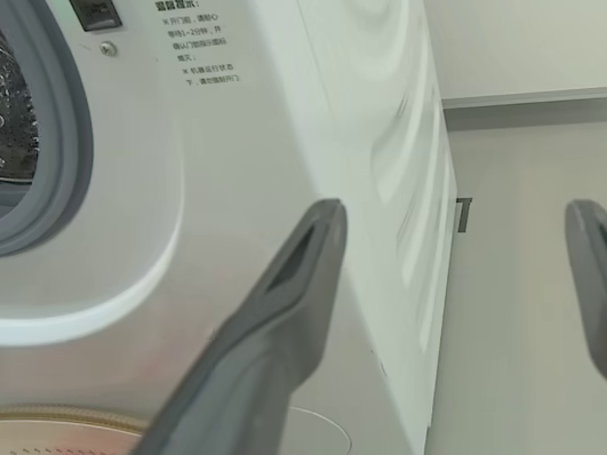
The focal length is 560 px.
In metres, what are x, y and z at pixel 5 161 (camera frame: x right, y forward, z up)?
(-0.223, 0.481, 0.052)

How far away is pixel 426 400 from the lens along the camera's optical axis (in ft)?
1.684

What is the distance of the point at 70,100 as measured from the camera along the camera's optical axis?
327 mm

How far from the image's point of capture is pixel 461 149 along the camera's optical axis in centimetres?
86.5

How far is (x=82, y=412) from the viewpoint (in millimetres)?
499

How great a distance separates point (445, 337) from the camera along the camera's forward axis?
60.7 centimetres

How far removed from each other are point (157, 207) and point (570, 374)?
411mm

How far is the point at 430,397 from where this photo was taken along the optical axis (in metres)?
0.522

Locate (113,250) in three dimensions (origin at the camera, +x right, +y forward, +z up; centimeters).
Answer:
(-12.0, 40.5, -1.4)

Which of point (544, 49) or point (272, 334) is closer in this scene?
point (272, 334)

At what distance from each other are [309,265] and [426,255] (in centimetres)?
47.8

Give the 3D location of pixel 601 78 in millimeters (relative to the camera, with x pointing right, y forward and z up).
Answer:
(443, 754, 221)

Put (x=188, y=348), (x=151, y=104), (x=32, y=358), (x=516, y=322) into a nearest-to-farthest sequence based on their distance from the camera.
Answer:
(x=151, y=104), (x=188, y=348), (x=32, y=358), (x=516, y=322)

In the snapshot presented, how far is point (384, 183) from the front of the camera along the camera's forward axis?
16.37 inches

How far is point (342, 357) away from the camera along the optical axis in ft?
1.306

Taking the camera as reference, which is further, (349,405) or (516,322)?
(516,322)

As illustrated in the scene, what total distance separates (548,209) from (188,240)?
0.523m

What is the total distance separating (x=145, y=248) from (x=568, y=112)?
0.739 meters

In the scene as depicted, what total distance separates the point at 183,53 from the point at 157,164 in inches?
3.49

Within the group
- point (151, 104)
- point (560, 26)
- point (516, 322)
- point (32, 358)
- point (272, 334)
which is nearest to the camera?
point (272, 334)

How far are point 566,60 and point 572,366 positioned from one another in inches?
18.18

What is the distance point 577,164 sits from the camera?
752 millimetres
